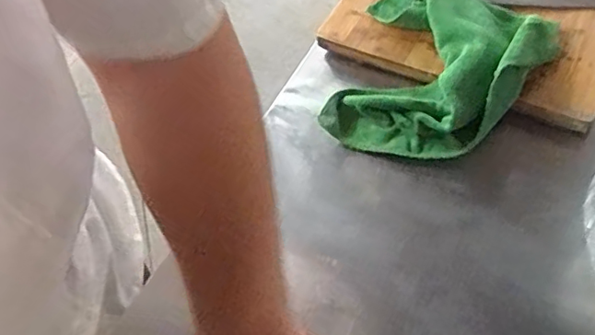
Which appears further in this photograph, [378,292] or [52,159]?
[378,292]

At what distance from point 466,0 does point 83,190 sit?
1.489ft

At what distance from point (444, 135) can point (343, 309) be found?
18.8 centimetres

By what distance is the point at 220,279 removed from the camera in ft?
1.218

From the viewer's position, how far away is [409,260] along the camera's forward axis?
0.496m

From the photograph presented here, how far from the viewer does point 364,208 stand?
1.735ft

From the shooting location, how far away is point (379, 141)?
0.555 m

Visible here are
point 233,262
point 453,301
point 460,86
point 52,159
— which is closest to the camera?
point 52,159

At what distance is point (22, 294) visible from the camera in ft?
0.939

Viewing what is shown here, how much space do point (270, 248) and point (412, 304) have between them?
170 millimetres

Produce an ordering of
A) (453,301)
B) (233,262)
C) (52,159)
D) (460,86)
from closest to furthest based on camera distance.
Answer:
(52,159) → (233,262) → (453,301) → (460,86)

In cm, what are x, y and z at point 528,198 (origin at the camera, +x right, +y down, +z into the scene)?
(21.7, 3.0, 50.3)

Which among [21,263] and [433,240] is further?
[433,240]

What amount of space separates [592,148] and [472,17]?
0.185 metres

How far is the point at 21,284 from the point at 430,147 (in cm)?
36.3

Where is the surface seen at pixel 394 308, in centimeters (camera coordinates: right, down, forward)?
(8.3, 11.8, 47.5)

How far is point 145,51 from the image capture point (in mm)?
317

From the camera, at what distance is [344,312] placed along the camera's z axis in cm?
47.7

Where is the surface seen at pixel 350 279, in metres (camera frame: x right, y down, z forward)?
(0.048, 0.096, 0.495)

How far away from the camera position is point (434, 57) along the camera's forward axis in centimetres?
58.4

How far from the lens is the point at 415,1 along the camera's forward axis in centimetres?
61.3

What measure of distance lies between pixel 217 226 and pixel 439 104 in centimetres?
26.4
